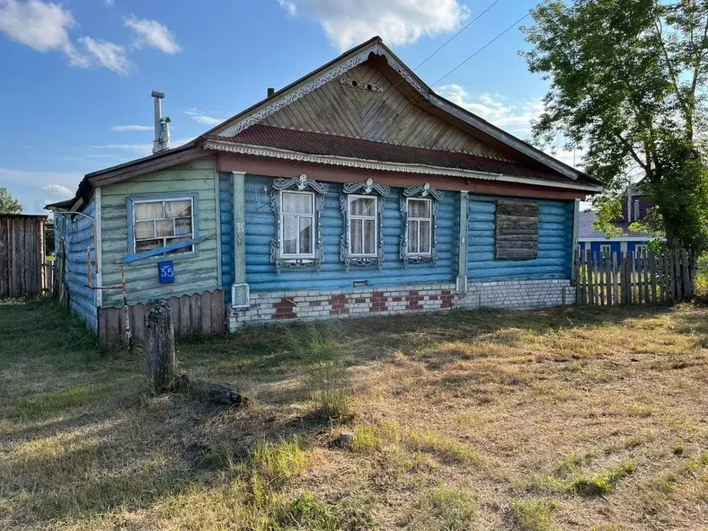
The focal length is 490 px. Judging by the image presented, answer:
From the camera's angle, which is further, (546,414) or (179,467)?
(546,414)

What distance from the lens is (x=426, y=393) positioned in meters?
5.26

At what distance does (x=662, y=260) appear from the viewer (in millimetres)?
13258

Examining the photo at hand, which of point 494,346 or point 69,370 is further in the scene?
point 494,346

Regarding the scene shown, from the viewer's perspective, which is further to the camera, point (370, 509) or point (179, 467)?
point (179, 467)

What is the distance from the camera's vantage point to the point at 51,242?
76.1 ft

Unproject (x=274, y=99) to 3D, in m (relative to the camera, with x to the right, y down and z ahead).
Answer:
(-1.48, -3.10, 9.14)

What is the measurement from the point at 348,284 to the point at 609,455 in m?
6.80

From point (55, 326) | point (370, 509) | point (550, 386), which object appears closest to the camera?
point (370, 509)

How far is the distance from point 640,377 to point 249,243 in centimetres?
639

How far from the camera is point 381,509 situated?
116 inches

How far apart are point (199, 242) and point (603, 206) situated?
14943mm

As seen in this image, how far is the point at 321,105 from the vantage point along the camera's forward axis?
10.1 m

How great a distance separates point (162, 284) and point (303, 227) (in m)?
2.81

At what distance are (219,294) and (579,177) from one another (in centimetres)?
976

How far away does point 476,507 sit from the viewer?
2936 mm

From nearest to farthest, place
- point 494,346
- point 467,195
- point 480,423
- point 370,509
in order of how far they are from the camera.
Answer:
1. point 370,509
2. point 480,423
3. point 494,346
4. point 467,195

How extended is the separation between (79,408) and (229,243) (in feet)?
14.1

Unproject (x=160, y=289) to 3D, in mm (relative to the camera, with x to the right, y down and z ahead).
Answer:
(-3220, 397, 8133)

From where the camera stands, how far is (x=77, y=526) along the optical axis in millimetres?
2777

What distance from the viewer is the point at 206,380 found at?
5758 millimetres

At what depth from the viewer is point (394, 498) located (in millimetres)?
3059

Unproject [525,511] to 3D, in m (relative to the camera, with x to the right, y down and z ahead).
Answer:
(1.01, 1.45, 2.88)
